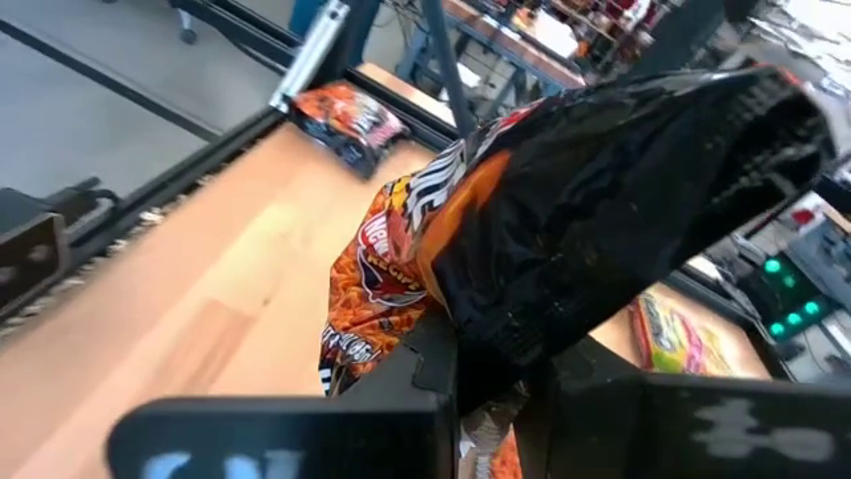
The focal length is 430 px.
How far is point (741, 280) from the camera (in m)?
3.18
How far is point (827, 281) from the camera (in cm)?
280.3
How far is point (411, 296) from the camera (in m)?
0.11
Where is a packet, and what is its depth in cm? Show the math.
Pixel: (338, 113)
Endpoints: (309, 91), (386, 152)
Apparent size = √((386 - 309)² + (152 - 91)²) = 98 px
Physical size ≈ 10.6 cm
Distance = focal length · physical size / apparent size = 430 · 10.6 / 98 = 46.5 cm
